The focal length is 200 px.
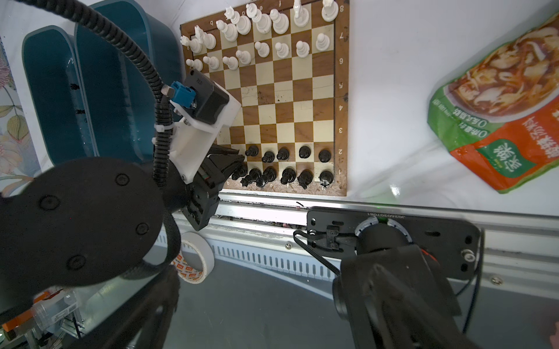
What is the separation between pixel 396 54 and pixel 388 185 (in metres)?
0.146

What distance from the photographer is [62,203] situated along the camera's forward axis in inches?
3.46

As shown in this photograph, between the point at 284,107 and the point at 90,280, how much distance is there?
23.4 centimetres

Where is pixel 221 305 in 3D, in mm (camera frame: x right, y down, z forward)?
(-108, 276, 411)

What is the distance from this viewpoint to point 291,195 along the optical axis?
0.998 feet

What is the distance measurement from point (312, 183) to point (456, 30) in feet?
0.705

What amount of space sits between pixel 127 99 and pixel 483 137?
0.531 metres

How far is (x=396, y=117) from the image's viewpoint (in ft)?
0.767

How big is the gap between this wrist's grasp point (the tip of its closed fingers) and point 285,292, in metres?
0.301

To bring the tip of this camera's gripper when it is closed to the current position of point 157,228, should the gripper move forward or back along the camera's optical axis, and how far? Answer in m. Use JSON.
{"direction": "forward", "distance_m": 0.021}

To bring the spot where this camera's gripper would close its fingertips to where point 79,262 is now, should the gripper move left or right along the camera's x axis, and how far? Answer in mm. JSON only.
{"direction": "left", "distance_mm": 89}

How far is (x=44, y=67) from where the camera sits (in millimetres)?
388

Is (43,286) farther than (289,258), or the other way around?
(289,258)

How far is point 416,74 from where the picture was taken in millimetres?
219

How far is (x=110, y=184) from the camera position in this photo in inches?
3.98

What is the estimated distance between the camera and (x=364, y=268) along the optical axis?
0.536 ft

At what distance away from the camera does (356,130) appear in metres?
0.252

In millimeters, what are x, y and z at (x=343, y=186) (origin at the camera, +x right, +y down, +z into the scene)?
(93, 26, 258)

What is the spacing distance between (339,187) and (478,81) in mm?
169

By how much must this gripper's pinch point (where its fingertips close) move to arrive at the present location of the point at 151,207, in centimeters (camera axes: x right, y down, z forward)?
(-7.0, -2.8, 2.0)

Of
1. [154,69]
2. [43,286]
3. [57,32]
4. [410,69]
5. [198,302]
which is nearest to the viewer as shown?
[43,286]

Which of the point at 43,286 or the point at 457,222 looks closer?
the point at 43,286

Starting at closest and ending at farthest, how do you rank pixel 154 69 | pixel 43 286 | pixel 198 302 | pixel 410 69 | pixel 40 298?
pixel 43 286
pixel 154 69
pixel 410 69
pixel 198 302
pixel 40 298

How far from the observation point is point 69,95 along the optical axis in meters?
0.424

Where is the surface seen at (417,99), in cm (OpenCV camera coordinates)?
(16.6, -7.1, 22.3)

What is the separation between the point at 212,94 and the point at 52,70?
488 millimetres

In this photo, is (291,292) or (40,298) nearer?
(291,292)
